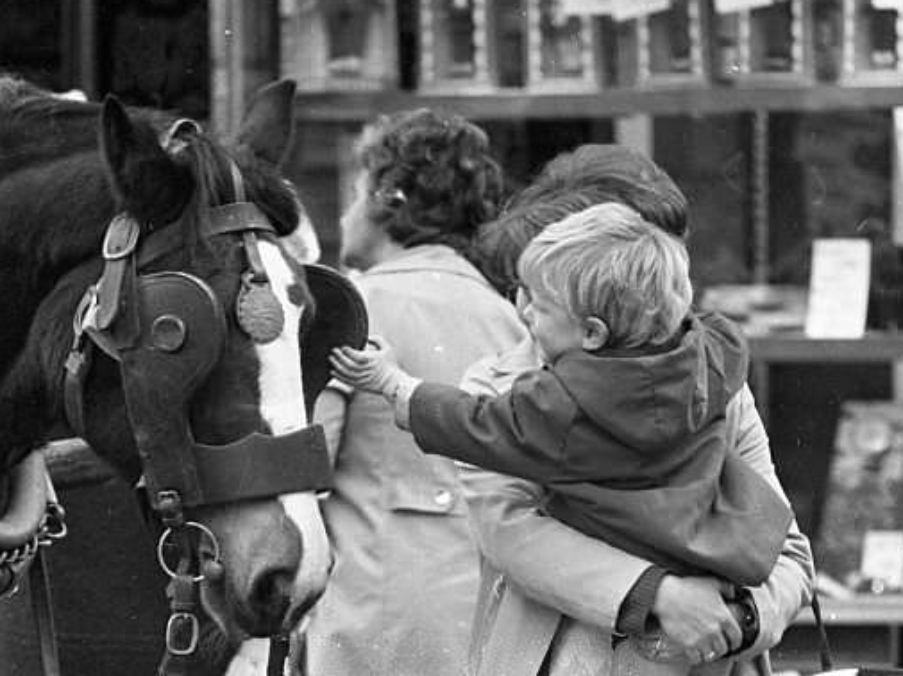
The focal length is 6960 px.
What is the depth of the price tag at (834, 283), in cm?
1875.0
